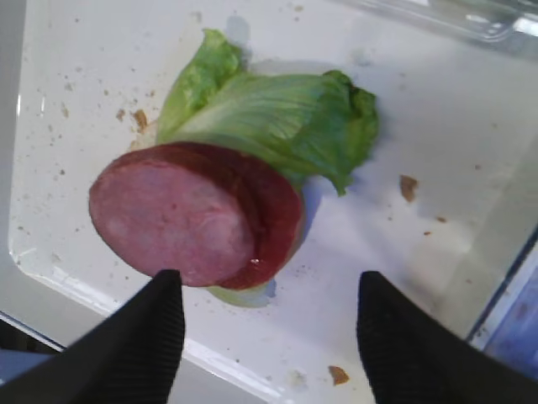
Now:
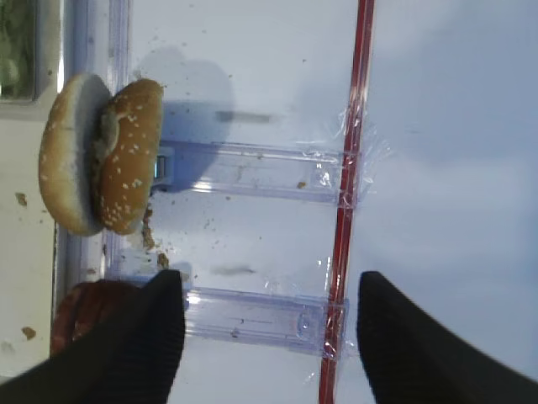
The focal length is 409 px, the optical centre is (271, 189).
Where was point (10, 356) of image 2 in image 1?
[297, 390]
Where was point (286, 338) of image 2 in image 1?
out of view
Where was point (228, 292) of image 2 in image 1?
out of view
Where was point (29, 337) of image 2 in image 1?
[336, 381]
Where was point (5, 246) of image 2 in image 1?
[348, 249]
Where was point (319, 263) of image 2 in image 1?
out of view
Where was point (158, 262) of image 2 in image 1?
out of view
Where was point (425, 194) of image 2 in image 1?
out of view
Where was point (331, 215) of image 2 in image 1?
out of view
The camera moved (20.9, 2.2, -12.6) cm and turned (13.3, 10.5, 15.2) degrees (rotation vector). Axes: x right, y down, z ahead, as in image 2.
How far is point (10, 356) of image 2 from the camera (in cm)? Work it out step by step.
Match in image 1: (297, 390)
Lens distortion: small
Without the rotation = (297, 390) rotated by (-13.3, -10.5, -15.2) degrees = (294, 516)
Disparity in x = 294 - 10 = 284 px
Pixels from centre = 294 - 271 = 23 px
Depth = (focal length · move right - pixels from centre · move ahead) / disparity = (409 · 20.9 - 23 · (-12.6)) / 284 = (8548.1 - (-289.8)) / 284 = 8837.9 / 284 = 31.1 cm
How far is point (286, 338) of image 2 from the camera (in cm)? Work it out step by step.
Match in image 1: out of view, so can't triangulate
Depth ≈ 29.9 cm
